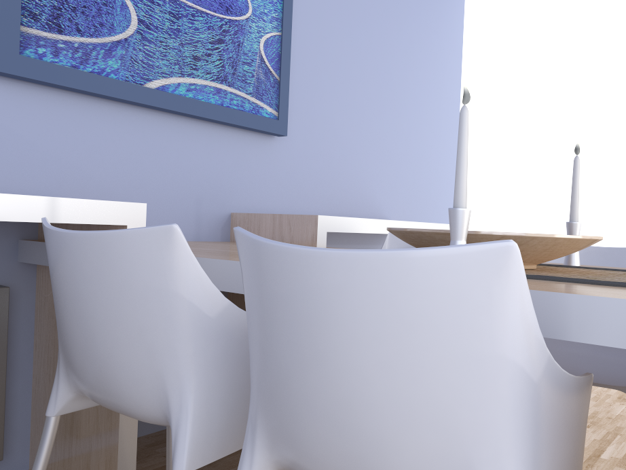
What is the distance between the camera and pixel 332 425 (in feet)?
2.59

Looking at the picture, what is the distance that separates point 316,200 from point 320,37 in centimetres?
80

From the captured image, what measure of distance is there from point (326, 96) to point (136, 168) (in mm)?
1193

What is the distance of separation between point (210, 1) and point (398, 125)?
1.58m

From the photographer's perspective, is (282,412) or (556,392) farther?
(282,412)

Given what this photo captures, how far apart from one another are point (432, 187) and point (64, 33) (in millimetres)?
2629

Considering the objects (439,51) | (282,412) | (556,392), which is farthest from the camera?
(439,51)

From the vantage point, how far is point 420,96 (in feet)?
12.4

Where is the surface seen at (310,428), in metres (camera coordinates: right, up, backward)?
(0.00, -0.26, -0.82)

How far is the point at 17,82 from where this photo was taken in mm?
1808

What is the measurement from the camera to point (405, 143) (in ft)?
12.0

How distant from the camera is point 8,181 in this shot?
180 centimetres

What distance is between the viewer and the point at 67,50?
6.09ft

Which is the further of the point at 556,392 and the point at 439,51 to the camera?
the point at 439,51

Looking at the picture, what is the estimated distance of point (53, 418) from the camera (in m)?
1.30

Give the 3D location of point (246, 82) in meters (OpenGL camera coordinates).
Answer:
(-0.27, 0.62, -2.47)

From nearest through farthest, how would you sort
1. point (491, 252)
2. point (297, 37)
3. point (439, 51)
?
point (491, 252) < point (297, 37) < point (439, 51)

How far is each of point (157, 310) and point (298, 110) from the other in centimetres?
195

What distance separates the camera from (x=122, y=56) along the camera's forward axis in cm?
201

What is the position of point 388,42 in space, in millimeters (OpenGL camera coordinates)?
(435, 1105, -3449)

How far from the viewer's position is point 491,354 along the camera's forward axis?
0.68 m

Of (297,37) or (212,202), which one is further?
(297,37)

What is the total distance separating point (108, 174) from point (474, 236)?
4.40 ft
